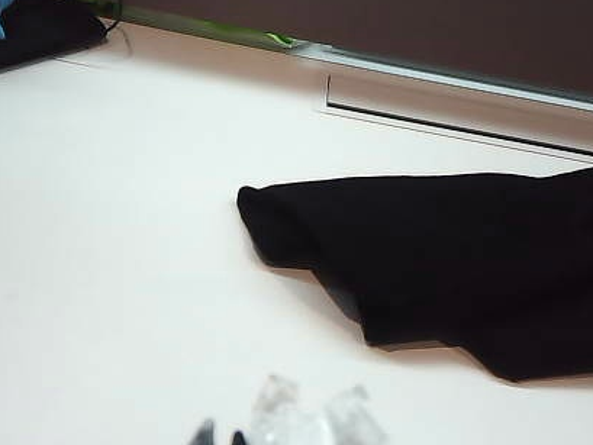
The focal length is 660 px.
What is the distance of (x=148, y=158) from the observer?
0.48 m

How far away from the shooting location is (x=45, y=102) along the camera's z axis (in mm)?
526

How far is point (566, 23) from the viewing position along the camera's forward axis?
0.71 m

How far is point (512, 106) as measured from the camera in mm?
722

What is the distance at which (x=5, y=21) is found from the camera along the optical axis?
0.62 metres

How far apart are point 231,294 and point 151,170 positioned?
0.14m

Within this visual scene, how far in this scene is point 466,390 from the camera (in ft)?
1.10

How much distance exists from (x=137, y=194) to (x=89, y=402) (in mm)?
176

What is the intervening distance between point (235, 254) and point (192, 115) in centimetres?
20.0

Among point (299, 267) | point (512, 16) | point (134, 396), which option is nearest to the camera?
point (134, 396)

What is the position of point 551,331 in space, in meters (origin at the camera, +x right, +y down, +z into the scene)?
(0.142, 0.060, 0.373)

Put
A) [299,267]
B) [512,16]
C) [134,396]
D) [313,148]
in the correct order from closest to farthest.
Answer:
1. [134,396]
2. [299,267]
3. [313,148]
4. [512,16]

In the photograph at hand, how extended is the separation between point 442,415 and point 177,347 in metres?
0.13

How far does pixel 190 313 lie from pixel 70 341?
61 millimetres

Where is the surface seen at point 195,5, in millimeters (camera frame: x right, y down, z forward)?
(-115, -247, 736)

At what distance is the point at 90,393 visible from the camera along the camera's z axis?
293 millimetres

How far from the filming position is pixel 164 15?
0.75 meters

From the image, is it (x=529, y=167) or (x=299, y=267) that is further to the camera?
(x=529, y=167)

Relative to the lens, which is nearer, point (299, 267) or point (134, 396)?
point (134, 396)

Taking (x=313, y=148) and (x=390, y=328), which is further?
(x=313, y=148)

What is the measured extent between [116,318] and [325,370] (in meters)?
0.11

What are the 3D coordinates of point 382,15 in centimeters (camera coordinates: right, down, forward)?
(9.5, -23.0, 72.1)

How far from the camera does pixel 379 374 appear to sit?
334 millimetres
